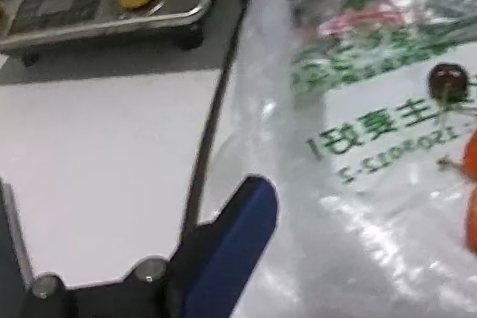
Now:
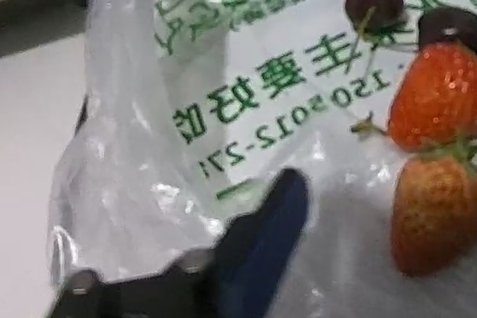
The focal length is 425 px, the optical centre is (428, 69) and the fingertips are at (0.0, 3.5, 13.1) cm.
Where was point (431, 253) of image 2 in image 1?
out of view
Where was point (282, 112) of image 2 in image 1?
[382, 149]
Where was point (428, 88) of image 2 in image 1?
out of view
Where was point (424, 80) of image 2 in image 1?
out of view
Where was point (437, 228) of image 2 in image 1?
out of view
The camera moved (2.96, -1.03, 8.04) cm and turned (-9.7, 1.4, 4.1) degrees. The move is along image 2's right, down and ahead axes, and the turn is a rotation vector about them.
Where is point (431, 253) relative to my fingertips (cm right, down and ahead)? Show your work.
In image 1: out of view, so can't triangulate
Depth ~ 11.4 cm
Right of the camera ~ 0.1 cm
Down from the camera ~ 5.3 cm
Offset = (right, down, depth) - fingertips = (0.1, 5.3, 11.4) - (0.0, 3.5, 13.1) = (0.1, 1.8, -1.7) cm
If I closed now, would that point be between the fingertips? maybe
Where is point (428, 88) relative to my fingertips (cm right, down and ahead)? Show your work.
In image 1: out of view, so can't triangulate
Depth ~ 13.9 cm
Right of the camera = (x - centre x) * depth / focal length = (428 - 428) * 13.9 / 425 = 0.0 cm
Down from the camera = (y - centre y) * depth / focal length = (88 - 69) * 13.9 / 425 = 0.6 cm
Offset = (right, down, depth) - fingertips = (0.0, 0.6, 13.9) - (0.0, 3.5, 13.1) = (0.0, -2.9, 0.8) cm
If I closed now, would that point be between the fingertips? no
